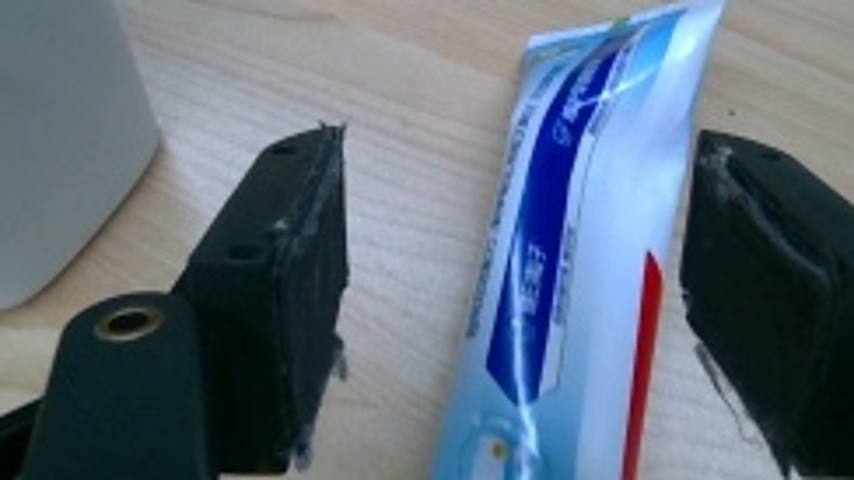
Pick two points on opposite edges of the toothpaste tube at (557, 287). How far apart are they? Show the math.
Physical span ≈ 3.8 cm
Endpoints: (480, 273), (655, 305)
Span in the image = √((655 - 480)² + (305 - 273)²) = 178 px
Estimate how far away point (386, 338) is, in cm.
17.9
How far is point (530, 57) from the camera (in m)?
0.216
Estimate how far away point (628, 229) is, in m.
0.160
